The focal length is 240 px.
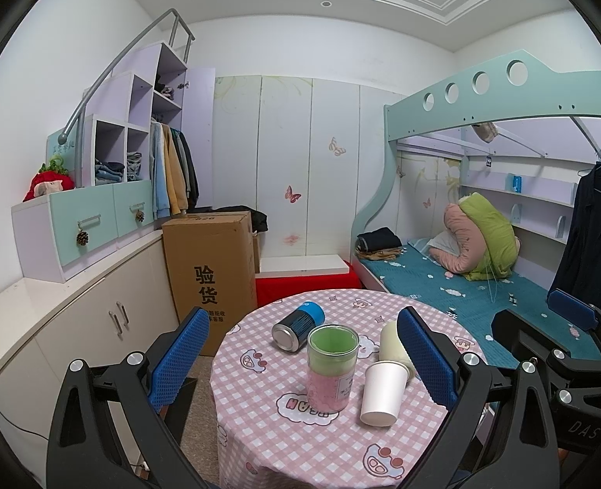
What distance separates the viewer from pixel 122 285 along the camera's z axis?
0.71 m

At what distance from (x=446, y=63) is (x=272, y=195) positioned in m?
2.25

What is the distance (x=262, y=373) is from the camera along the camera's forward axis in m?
0.38

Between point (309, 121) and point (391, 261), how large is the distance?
1203mm

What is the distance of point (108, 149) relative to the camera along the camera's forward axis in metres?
0.79

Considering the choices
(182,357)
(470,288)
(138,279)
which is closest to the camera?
(182,357)

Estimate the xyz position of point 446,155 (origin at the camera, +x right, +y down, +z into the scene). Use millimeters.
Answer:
(1333, -812, 1784)

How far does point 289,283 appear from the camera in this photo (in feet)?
5.03

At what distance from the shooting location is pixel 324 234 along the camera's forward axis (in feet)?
6.20

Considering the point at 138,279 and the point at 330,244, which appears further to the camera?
the point at 330,244

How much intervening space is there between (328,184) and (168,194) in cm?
115.3

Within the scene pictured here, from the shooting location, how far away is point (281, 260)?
5.958 feet

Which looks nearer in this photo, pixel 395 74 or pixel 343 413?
pixel 343 413

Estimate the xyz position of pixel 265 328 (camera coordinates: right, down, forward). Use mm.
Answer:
(-78, 189, 508)

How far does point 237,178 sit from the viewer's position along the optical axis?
1686mm

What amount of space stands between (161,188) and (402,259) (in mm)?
1673

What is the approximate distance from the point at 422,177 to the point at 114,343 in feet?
7.58

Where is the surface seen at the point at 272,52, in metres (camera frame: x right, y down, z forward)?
(-0.227, -1.522, 1.436)

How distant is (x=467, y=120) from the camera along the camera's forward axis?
2.665ft

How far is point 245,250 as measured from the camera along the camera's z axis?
3.754ft

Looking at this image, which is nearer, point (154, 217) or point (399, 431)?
point (399, 431)

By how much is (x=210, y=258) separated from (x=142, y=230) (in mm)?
405

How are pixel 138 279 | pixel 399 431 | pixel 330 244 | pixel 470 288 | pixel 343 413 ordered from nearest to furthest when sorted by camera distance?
1. pixel 399 431
2. pixel 343 413
3. pixel 138 279
4. pixel 470 288
5. pixel 330 244
